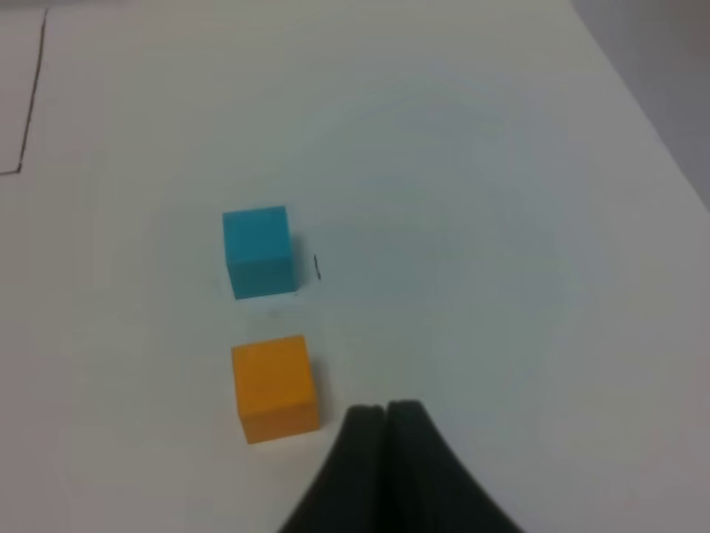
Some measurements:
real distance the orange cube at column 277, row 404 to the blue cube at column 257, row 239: 111 mm.
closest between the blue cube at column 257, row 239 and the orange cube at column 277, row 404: The orange cube.
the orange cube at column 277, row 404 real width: 41 mm.
